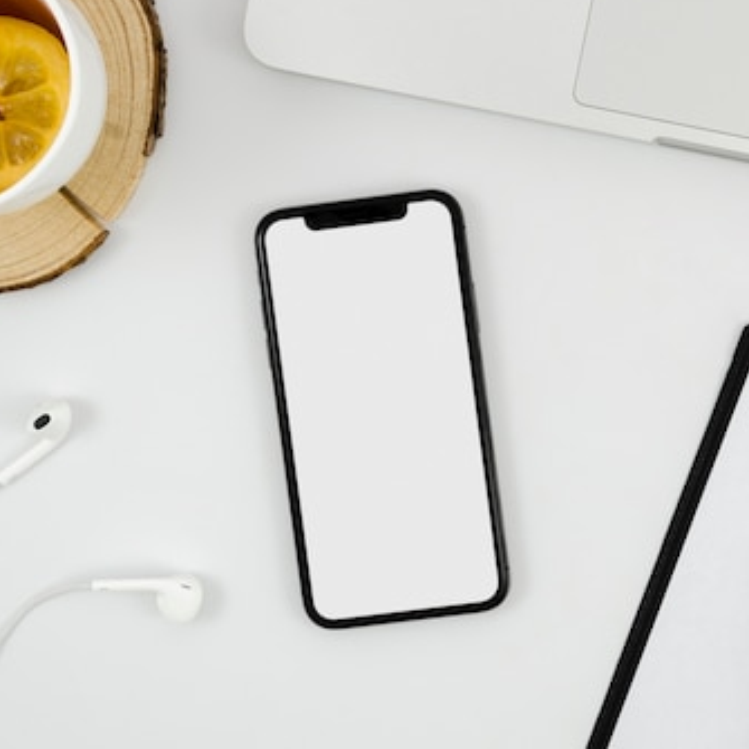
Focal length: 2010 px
The smartphone has a width of 7.0 centimeters.
The true width of the earbud at [166, 593] is 1.4 centimeters.
The length of the smartphone is about 14.4 centimeters.
Measured point to point, the earbud at [166, 593] and the smartphone at [381, 410] are 9.6 centimeters apart.
Based on the photo, the length of the earbud at [166, 593] is estimated at 3.8 centimeters.
